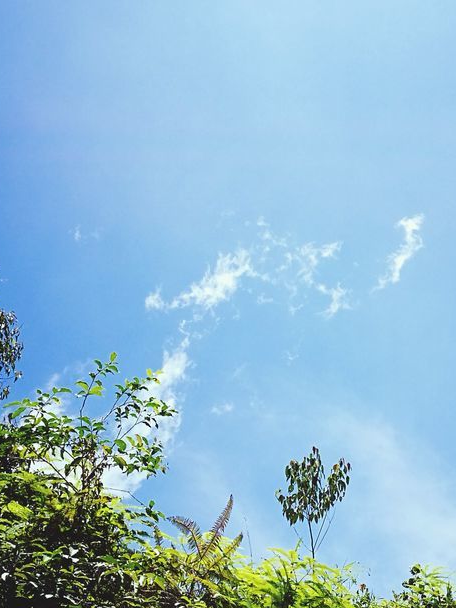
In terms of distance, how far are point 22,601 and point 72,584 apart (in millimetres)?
171

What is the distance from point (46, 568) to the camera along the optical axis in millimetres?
2344

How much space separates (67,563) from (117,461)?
2.64ft

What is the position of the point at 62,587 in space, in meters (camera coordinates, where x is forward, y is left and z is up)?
(2.30, 0.56, -1.01)

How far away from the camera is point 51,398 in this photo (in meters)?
3.18

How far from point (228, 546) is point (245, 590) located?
0.27 m

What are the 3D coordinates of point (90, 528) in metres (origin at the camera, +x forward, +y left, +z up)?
(2.58, 0.53, -0.91)

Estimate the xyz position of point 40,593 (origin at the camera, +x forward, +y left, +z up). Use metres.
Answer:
(2.27, 0.63, -1.02)

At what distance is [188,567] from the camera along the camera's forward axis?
2.39 meters

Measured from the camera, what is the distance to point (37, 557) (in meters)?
2.35

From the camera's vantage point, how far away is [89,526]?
259 cm

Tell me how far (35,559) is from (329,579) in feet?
3.57

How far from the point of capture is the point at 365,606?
10.3ft

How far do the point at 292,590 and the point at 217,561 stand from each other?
395 mm

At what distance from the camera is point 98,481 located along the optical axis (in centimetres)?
285

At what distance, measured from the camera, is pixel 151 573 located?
7.79 feet

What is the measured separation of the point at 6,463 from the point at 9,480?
0.38 meters

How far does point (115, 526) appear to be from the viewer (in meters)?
2.64
